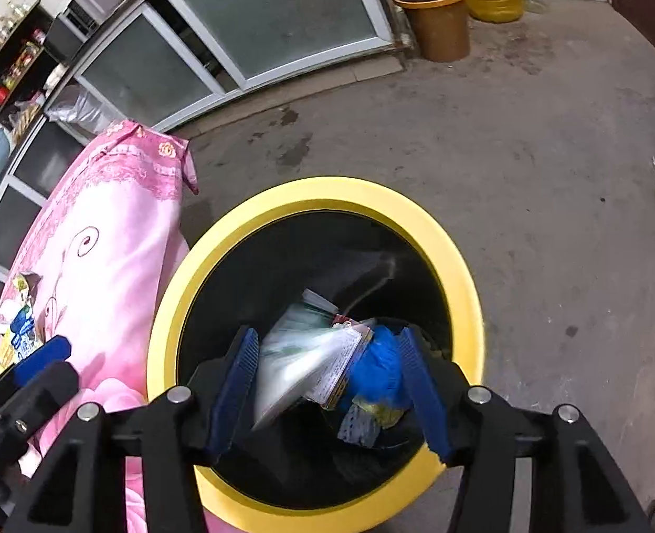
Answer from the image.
[INFO] depth to the point at x=571, y=110 (cm): 66.1
[INFO] d(the point at x=204, y=141, the point at x=176, y=296) (cm): 130.1
[INFO] the point at x=566, y=57 depth estimate (cm): 72.4
[INFO] the point at x=281, y=103 vs the point at x=141, y=167 nearer camera: point at x=141, y=167
